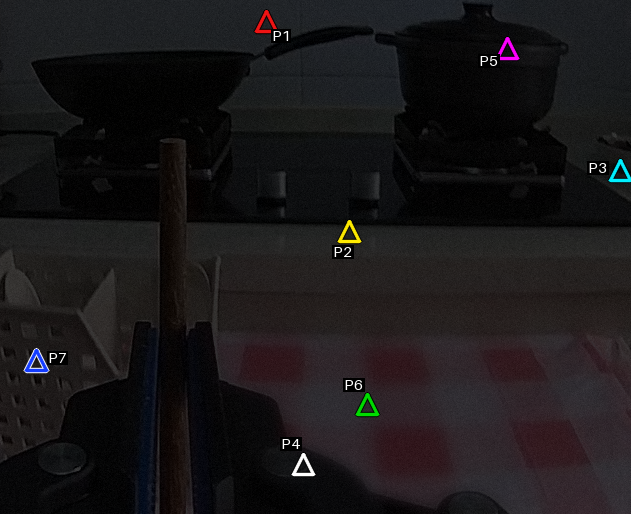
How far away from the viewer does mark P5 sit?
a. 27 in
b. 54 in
a.

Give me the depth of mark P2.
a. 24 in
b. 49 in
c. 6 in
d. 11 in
a.

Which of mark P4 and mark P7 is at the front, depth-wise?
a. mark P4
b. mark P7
a.

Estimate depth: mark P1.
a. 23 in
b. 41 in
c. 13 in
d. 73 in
b.

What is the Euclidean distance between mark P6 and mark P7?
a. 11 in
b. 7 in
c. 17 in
a.

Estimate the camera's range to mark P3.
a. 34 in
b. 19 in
a.

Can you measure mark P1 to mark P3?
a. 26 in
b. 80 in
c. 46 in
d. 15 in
a.

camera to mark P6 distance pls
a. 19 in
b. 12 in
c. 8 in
a.

